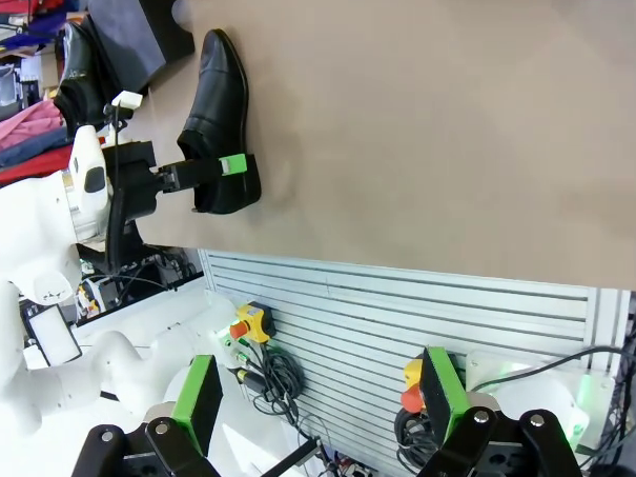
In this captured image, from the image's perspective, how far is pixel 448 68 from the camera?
317 millimetres

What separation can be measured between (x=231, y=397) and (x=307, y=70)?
1112 millimetres

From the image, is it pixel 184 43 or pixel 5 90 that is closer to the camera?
pixel 184 43

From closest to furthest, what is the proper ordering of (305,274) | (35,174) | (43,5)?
(305,274) → (35,174) → (43,5)

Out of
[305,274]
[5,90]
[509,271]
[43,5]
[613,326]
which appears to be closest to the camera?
[509,271]

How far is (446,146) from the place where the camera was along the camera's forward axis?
1.139 feet

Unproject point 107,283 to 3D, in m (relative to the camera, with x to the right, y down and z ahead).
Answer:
(-1.990, 0.417, 3.227)

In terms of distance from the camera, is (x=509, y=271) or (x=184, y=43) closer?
(x=509, y=271)

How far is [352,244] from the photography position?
0.47 meters

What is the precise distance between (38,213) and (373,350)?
60.5cm

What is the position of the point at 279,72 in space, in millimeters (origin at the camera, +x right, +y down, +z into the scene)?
(-50, -216, 465)

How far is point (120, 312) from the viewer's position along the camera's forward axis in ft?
3.76

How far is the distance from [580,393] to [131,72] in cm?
91.5

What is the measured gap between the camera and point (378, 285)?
650mm

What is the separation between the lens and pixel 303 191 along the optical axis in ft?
1.66

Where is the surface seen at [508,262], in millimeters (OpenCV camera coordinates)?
(184, 22, 338)

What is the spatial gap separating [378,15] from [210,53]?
263 mm

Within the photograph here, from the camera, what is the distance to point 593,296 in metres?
0.39

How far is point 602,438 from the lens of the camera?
1.285 ft

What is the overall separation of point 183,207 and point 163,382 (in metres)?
0.43

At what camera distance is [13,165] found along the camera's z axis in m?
1.49

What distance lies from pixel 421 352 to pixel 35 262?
0.59m

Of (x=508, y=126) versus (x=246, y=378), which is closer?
(x=508, y=126)
